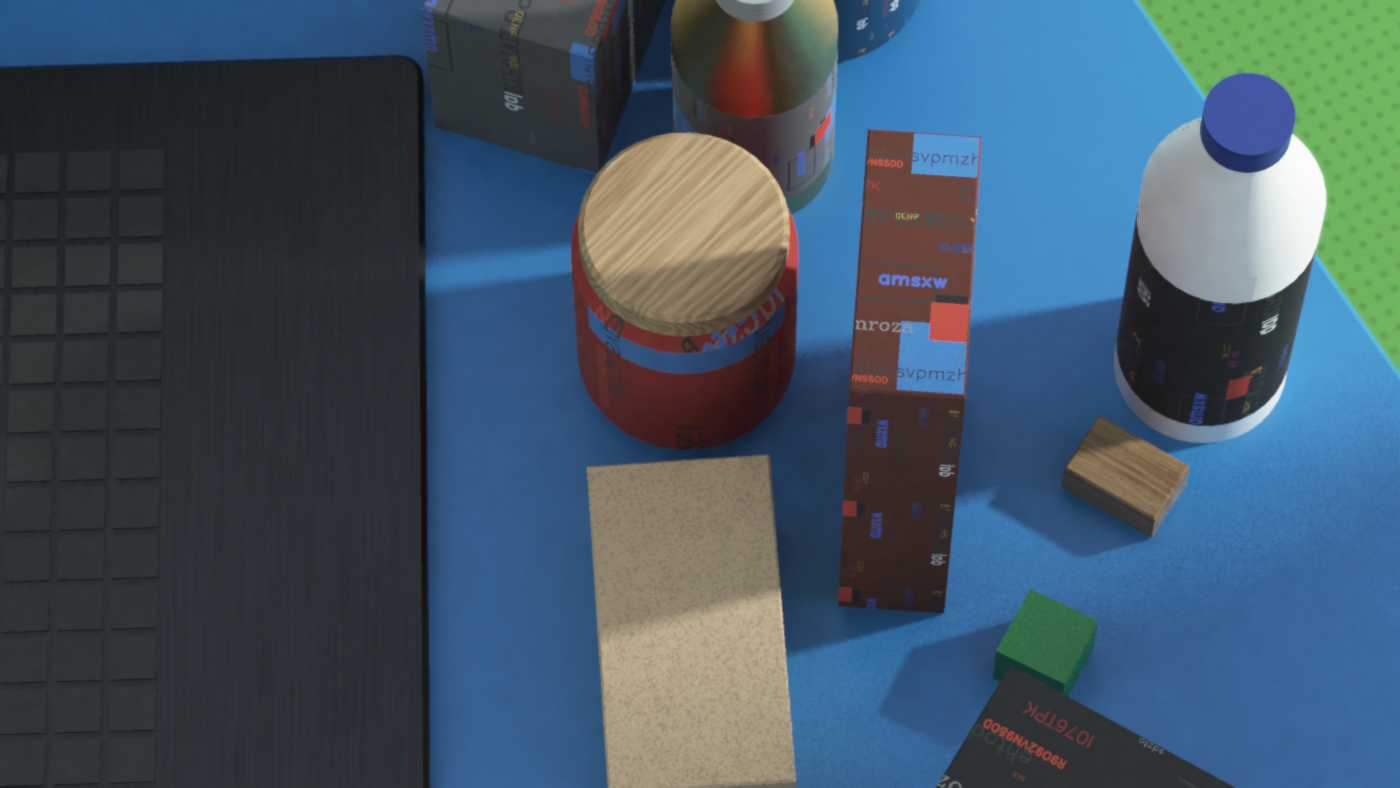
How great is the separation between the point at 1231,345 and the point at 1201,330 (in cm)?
1.5

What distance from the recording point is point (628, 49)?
1.867m

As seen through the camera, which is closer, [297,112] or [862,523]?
[862,523]

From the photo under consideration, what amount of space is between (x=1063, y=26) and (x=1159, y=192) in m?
0.205

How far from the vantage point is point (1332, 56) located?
2.840 metres

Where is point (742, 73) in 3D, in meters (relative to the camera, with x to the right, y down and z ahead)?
(0.015, -0.111, 1.783)

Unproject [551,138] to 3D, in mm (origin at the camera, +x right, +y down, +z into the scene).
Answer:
(-54, -93, 1870)

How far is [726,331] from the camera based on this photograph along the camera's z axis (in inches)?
69.25

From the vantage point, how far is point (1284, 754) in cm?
179.3

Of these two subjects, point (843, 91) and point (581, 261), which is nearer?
point (581, 261)

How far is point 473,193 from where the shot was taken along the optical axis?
74.16 inches

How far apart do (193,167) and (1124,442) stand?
0.353 m

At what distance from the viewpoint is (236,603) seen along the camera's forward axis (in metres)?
1.806

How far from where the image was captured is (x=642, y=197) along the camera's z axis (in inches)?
69.35

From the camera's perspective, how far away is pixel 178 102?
6.189 ft

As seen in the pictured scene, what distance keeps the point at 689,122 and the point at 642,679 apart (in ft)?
0.699
